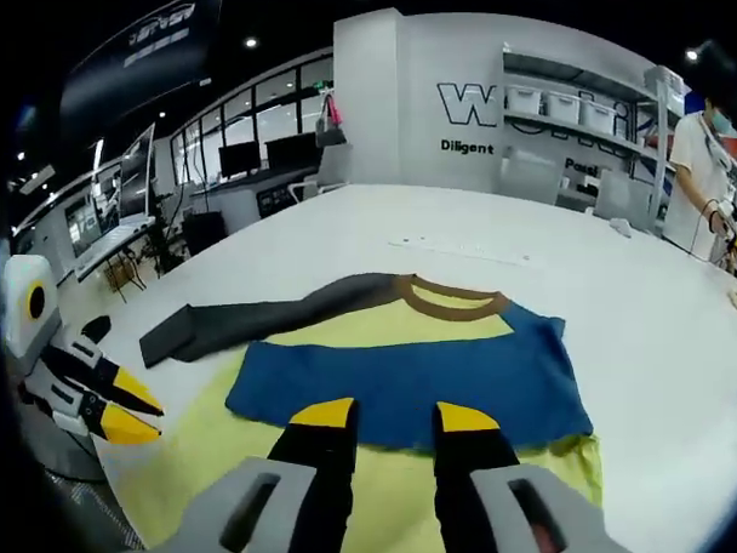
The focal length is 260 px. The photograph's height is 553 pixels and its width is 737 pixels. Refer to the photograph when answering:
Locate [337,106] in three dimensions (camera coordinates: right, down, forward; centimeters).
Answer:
(-36.7, -182.2, 229.6)

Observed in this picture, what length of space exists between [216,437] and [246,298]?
221mm

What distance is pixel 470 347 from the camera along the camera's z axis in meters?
0.230

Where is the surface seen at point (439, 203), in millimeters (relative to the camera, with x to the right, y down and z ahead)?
(215, -228, 746)

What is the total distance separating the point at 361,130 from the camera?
7.730 ft

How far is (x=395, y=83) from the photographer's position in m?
1.983

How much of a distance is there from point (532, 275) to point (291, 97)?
4.216 metres

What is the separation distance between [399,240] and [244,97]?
489.9cm

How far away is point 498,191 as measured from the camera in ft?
5.492

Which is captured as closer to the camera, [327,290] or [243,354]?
[243,354]

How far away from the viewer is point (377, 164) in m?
2.489

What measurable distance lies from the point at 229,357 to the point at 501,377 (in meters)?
0.278

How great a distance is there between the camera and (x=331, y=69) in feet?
8.987

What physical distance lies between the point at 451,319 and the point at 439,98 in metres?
2.645

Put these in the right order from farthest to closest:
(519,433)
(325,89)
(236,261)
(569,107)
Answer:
(325,89) > (569,107) > (236,261) > (519,433)

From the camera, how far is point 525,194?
1.524 metres

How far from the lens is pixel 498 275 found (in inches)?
13.85

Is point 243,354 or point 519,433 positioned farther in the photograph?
point 243,354

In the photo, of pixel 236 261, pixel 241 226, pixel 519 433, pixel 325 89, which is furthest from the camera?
pixel 325 89

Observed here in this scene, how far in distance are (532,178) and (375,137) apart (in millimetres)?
1589

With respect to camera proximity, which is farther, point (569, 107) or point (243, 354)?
point (569, 107)

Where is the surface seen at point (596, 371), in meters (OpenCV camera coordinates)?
(0.234, 0.097, 0.172)

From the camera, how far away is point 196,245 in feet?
7.419
